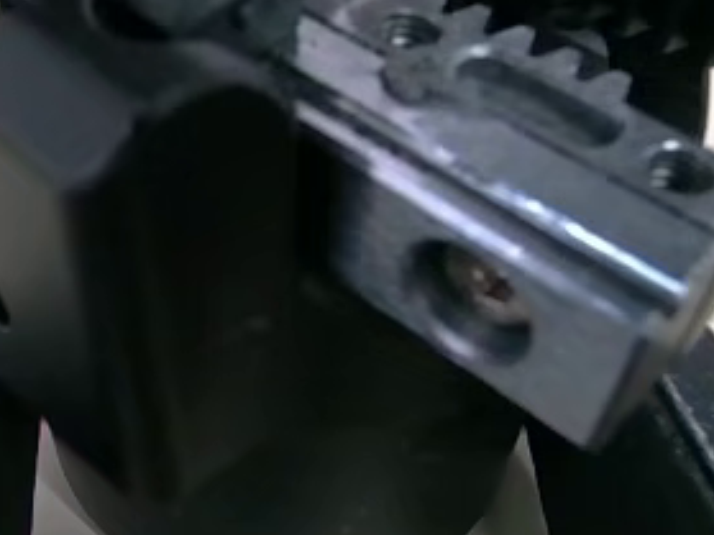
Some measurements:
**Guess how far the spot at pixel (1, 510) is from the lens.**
Its depth is about 7.2 cm.

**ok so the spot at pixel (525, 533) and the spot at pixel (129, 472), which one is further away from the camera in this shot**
My answer is the spot at pixel (525, 533).

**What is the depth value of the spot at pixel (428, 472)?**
The spot at pixel (428, 472) sits about 8.2 cm away.

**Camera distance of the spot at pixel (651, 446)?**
I'd estimate 7.3 cm.

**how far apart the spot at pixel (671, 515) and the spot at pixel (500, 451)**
About 1.7 cm apart.

